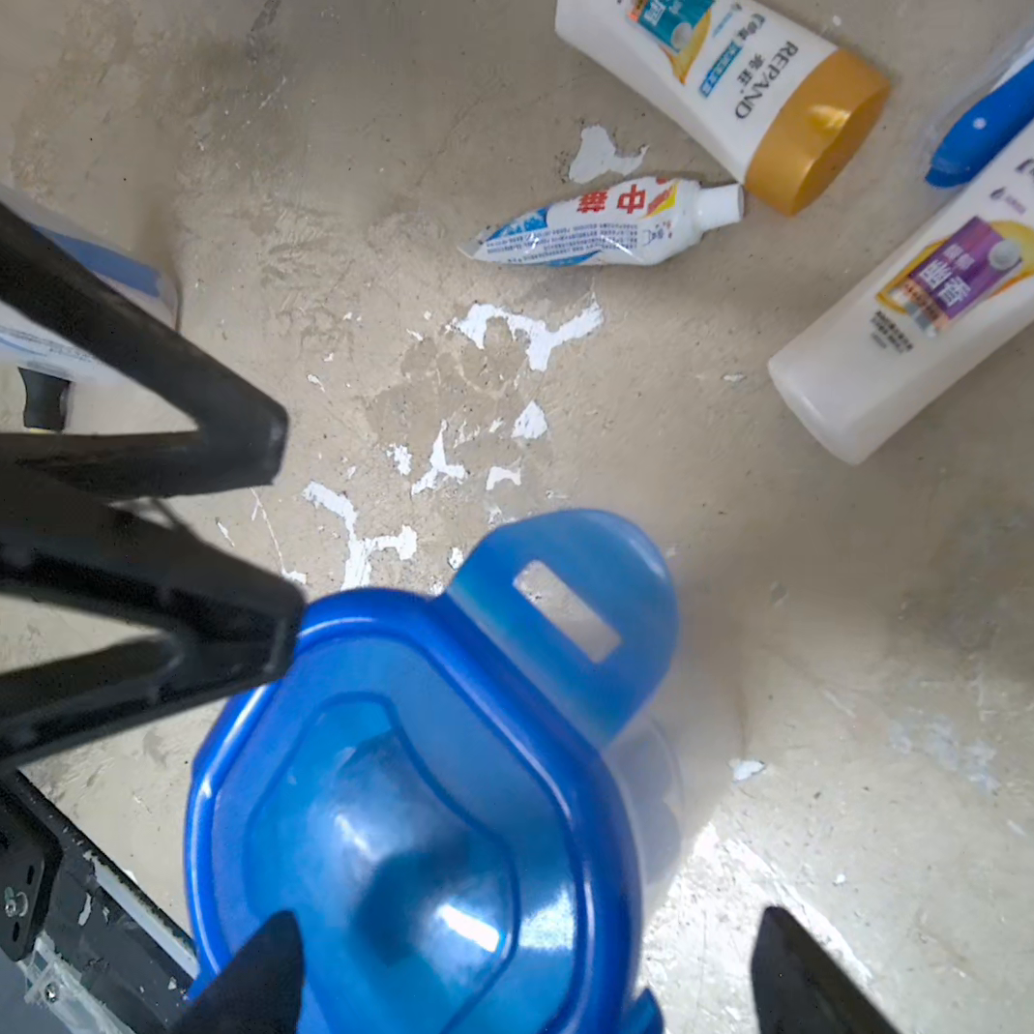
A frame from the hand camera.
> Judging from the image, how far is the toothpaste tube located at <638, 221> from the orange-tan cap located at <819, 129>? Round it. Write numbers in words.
six centimetres
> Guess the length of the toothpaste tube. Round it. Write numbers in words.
eight centimetres
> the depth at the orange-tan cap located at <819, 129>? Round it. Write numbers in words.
nineteen centimetres
